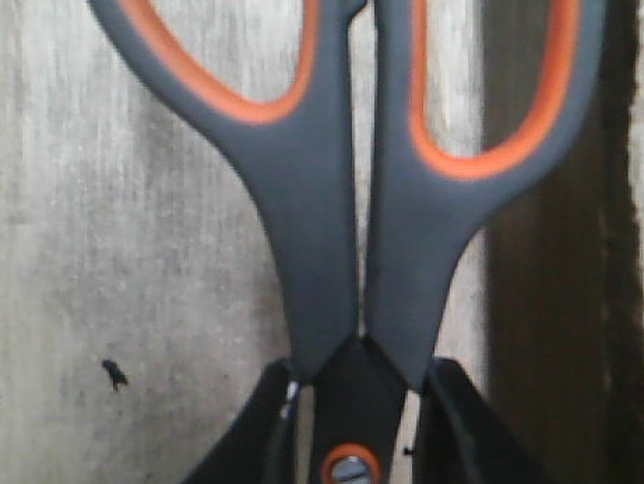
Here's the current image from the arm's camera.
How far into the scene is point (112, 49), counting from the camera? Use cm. approximately 17.2 cm
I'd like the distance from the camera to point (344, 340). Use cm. approximately 10.8 cm
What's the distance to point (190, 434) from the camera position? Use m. approximately 0.176 m
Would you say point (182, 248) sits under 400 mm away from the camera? yes
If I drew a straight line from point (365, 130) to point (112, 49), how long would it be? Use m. approximately 0.067 m
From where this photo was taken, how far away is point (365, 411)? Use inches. approximately 4.5 in
